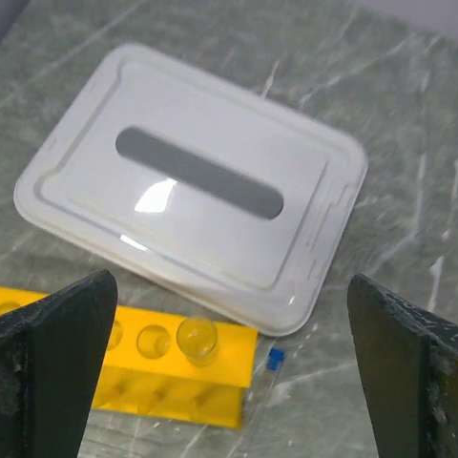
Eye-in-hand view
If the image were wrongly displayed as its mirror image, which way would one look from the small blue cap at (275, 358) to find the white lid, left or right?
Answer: Right
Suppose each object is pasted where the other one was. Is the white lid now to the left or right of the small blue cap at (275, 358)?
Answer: Right
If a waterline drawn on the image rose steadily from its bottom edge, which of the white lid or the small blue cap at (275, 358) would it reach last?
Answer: The white lid
